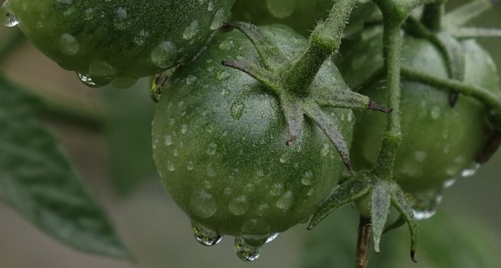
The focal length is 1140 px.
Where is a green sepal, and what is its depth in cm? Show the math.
Position in the image: (342, 196)
Edge pixels: (308, 226), (368, 175)
Span in pixels = √((368 − 308)² + (226 − 175)²) = 79 px
Physical span ≈ 1.3 cm
Depth = focal length × physical span / span in pixels = 1140 × 1.3 / 79 = 18.8 cm
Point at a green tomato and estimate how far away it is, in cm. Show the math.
Position in the image: (242, 145)
Edge pixels: (210, 45), (272, 234)
Span in pixels = √((272 − 210)² + (234 − 45)²) = 199 px
Physical span ≈ 3.3 cm
Depth = focal length × physical span / span in pixels = 1140 × 3.3 / 199 = 18.9 cm
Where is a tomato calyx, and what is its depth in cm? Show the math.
Position in the image: (296, 99)
Edge pixels: (226, 27), (352, 170)
Span in pixels = √((352 − 226)² + (170 − 27)²) = 191 px
Physical span ≈ 3.2 cm
Depth = focal length × physical span / span in pixels = 1140 × 3.2 / 191 = 19.1 cm
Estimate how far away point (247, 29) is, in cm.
19.3
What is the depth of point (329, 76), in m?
0.19
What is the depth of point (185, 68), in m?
0.20
